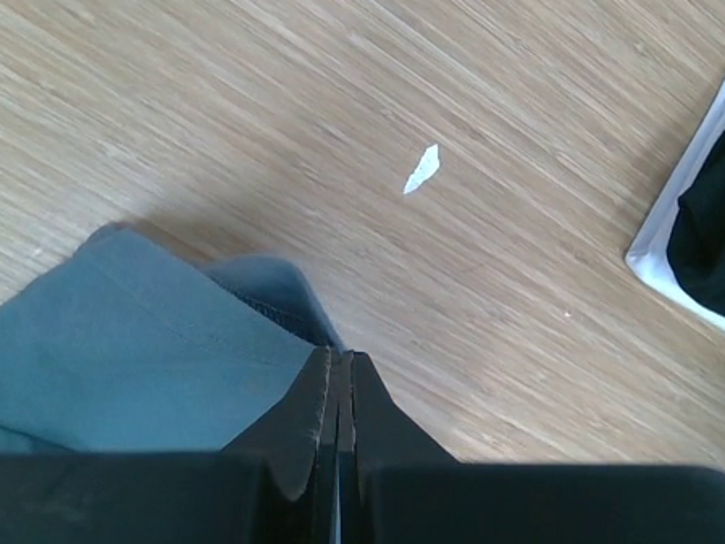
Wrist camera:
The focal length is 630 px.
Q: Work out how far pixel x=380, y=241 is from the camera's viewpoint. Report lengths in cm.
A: 32.5 centimetres, roughly.
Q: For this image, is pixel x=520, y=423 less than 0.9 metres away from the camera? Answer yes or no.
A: yes
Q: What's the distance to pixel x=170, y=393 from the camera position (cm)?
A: It's 28.3 centimetres away.
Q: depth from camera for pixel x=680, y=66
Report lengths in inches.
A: Roughly 14.0 inches from the viewpoint.
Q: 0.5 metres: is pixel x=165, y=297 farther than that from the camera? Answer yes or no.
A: no
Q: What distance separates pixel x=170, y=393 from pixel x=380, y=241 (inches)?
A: 5.0 inches
